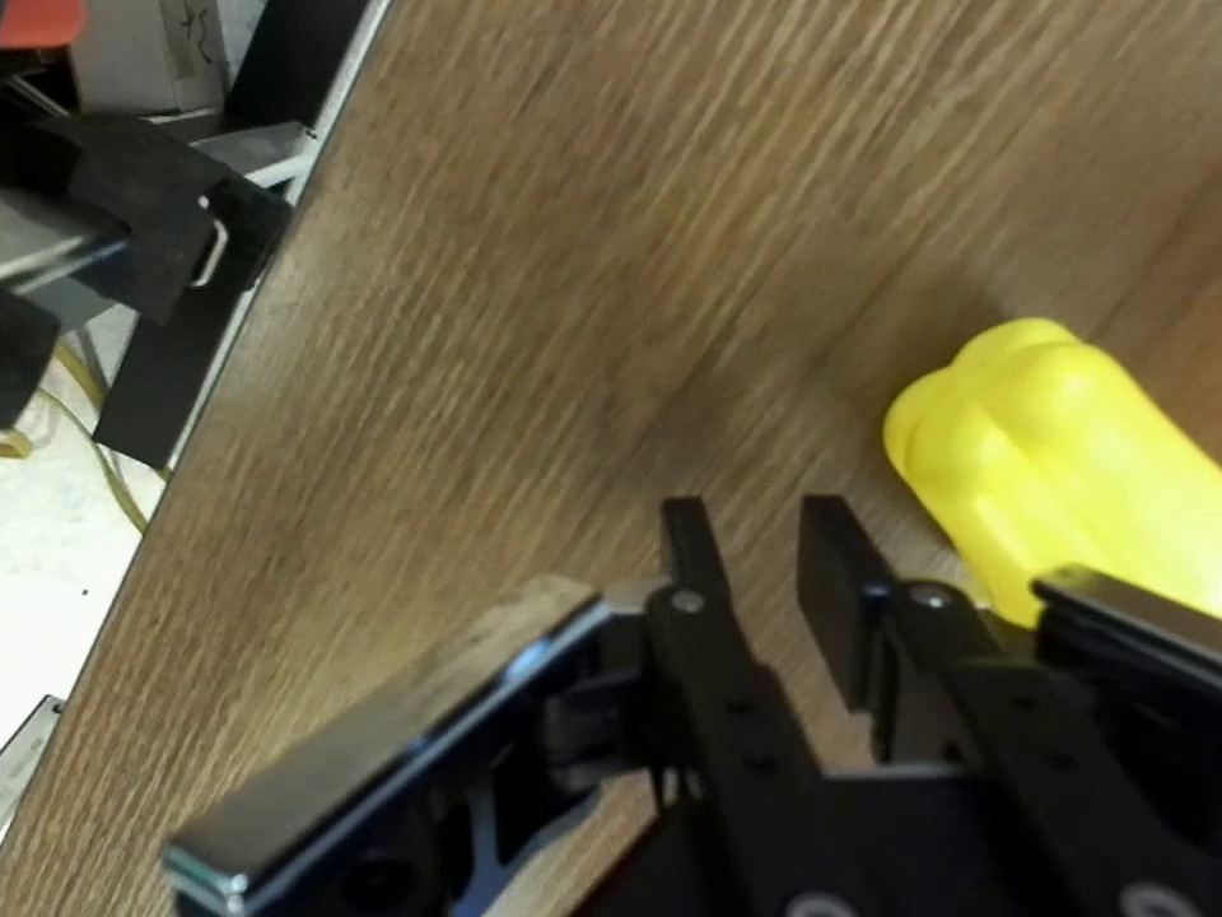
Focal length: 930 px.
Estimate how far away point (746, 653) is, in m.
0.11
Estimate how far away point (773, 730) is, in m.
0.09
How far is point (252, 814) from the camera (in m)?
0.09
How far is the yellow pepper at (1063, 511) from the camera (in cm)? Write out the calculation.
Real size ≈ 4.2 cm
Edge pixels: (987, 590), (1161, 411)
Apparent size = √((1161 - 987)² + (590 - 411)²) = 250 px
Distance from the camera = focal length × real size / apparent size = 930 × 4.2 / 250 = 15.6 cm
